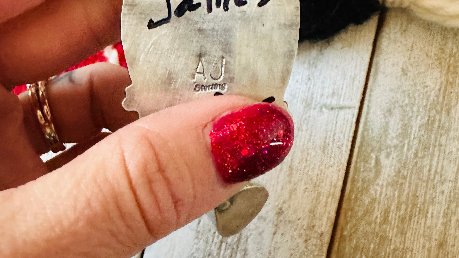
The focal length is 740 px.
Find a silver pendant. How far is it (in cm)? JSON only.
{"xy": [210, 9], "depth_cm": 13.1}
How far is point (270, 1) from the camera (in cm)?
13.2
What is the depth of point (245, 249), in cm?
15.9
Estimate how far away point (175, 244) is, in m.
0.161
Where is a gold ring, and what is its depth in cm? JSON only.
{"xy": [44, 115], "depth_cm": 16.1}
